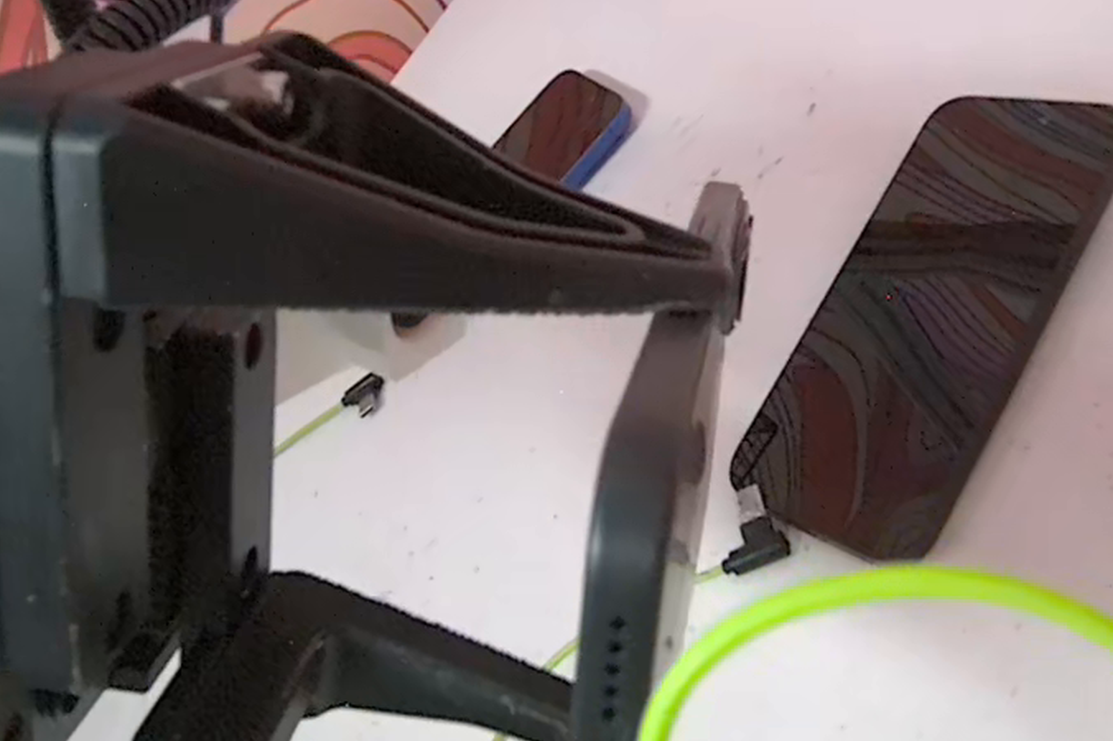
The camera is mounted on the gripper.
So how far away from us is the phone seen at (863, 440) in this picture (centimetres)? 32.3 cm
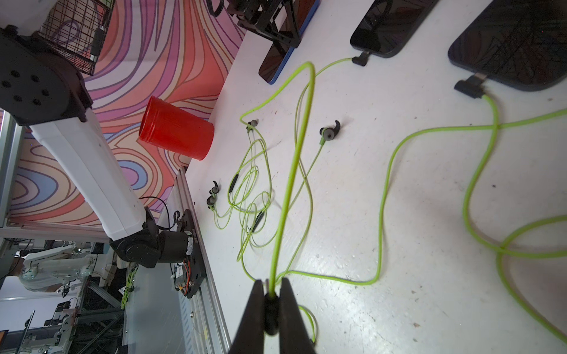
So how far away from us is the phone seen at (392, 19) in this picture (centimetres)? 21.6 cm
